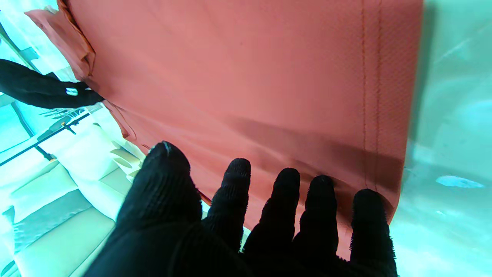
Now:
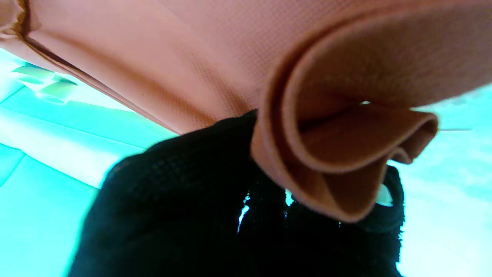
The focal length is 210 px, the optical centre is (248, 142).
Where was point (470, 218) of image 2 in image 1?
out of view
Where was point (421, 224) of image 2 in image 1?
out of view
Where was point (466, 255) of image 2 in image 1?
out of view
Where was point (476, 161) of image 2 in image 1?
out of view
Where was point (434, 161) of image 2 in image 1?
out of view
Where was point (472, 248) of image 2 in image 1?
out of view
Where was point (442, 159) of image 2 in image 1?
out of view
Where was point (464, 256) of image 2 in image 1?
out of view
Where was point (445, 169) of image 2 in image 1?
out of view
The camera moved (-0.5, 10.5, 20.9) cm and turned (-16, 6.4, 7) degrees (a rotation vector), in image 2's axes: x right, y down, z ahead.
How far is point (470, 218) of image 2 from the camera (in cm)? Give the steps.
In image 1: out of view, so can't triangulate
Estimated depth: about 19.3 cm
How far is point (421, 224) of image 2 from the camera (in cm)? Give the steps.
In image 1: out of view, so can't triangulate
Estimated depth: about 22.8 cm
